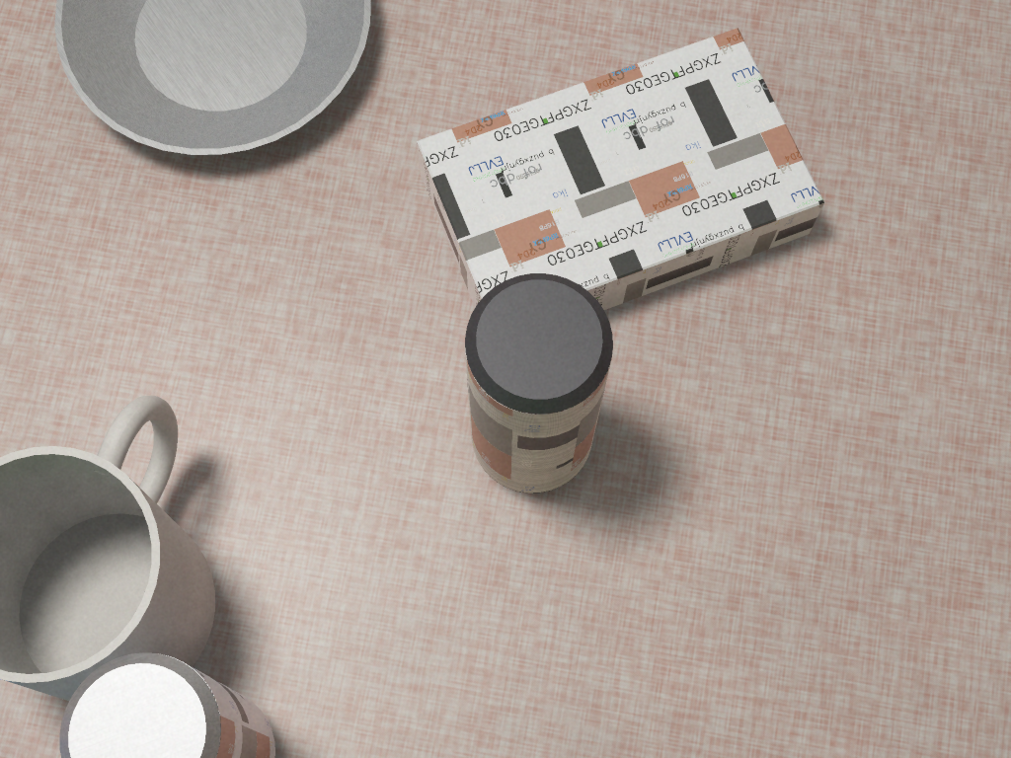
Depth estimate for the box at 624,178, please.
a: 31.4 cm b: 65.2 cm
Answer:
b
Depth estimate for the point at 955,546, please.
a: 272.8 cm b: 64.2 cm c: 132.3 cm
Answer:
b
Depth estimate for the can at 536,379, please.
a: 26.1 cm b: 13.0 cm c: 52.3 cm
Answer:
c
